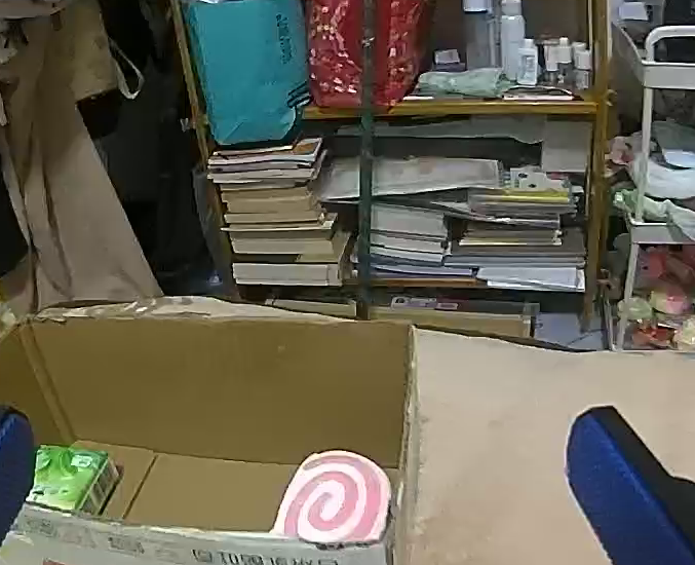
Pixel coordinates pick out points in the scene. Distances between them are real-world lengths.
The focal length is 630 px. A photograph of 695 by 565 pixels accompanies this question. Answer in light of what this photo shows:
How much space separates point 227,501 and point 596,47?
845 millimetres

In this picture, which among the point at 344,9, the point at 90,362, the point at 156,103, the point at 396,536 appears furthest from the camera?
the point at 156,103

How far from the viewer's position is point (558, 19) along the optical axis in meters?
1.050

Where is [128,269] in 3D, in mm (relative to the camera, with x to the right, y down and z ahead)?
(-405, -20, 1128)

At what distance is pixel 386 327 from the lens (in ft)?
1.077

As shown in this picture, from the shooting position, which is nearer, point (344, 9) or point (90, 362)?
point (90, 362)

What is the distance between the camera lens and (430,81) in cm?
99.5

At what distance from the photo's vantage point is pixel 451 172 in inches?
41.52

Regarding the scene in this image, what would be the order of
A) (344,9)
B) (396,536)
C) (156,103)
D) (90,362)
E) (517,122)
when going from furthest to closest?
(156,103) > (517,122) > (344,9) > (90,362) > (396,536)

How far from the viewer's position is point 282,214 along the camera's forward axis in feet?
3.619

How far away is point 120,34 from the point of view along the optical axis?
104.8 cm

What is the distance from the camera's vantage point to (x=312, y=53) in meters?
0.963

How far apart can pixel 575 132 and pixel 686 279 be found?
0.362m

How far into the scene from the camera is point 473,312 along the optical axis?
1.166m

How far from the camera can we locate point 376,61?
3.040ft

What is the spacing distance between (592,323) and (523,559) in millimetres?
883

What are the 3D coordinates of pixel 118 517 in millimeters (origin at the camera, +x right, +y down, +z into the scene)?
(-140, 149, 360)

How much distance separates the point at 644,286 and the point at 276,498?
87.8 centimetres

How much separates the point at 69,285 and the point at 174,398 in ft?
2.875

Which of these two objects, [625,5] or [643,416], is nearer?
[643,416]

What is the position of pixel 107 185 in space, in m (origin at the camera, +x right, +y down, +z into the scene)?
(-0.421, -0.167, 1.049)

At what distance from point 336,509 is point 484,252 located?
34.34 inches

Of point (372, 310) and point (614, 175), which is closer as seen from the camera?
point (614, 175)
